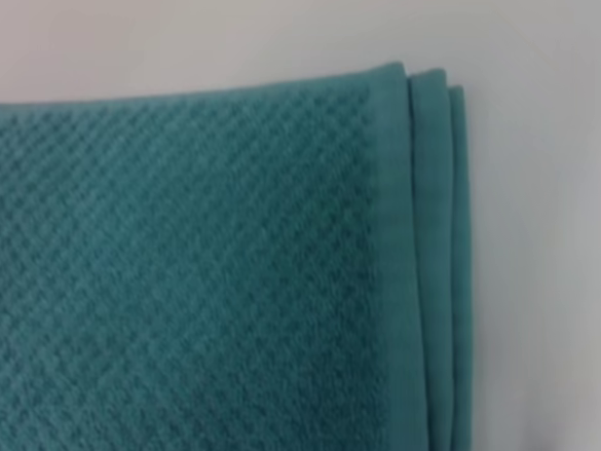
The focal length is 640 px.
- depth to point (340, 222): 237 mm
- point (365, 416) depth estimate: 224 mm
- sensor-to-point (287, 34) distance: 262 mm
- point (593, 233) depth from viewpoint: 246 mm
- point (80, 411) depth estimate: 225 mm
